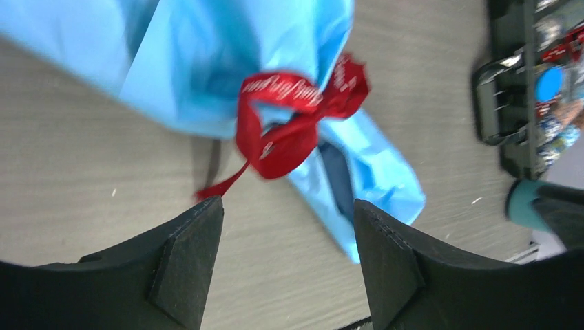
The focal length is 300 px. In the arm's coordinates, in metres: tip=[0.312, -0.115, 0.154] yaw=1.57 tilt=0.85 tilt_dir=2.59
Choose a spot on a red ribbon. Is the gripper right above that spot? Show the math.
Red ribbon: at (276, 150)
Where the gripper would land: (209, 163)
Gap right in the image ~ 0.028 m
Gap up in the image ~ 0.017 m
Image right, in the arm's axes = (cos(yaw), sin(yaw)) = (cos(1.57), sin(1.57)) = (0.001, 1.000)
Image up, in the arm's axes = (-sin(yaw), cos(yaw)) = (-1.000, 0.001)
Move = gap right * image right + gap up * image up = 0.028 * (0.001, 1.000) + 0.017 * (-1.000, 0.001) = (-0.017, 0.028) m
Goal = tip + move = (0.312, -0.115) + (-0.017, 0.028) = (0.295, -0.087) m
Distance to move = sqrt((-0.017)**2 + 0.028**2) = 0.033 m
Lined up (within 0.02 m)? 0.033 >= 0.02, so no
